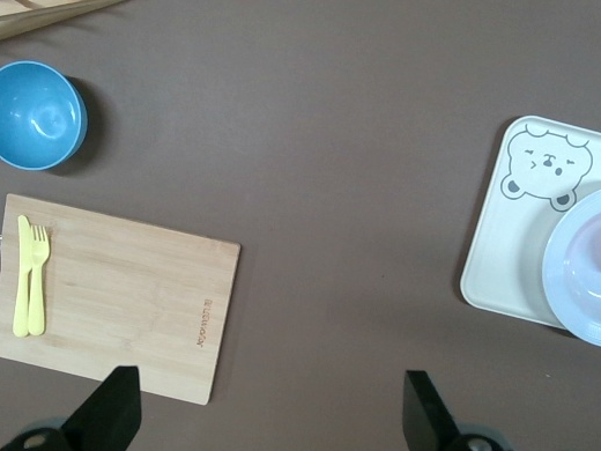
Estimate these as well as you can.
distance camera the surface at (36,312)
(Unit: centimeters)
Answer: The depth is 62.6 cm.
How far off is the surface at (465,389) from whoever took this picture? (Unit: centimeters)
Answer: About 63.5 cm.
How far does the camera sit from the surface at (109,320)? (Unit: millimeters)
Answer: Estimated at 630 mm.
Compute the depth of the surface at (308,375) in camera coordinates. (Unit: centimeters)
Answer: That's 64.2 cm.
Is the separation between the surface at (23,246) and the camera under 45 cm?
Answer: nope
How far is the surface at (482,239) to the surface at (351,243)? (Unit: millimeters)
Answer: About 177 mm.
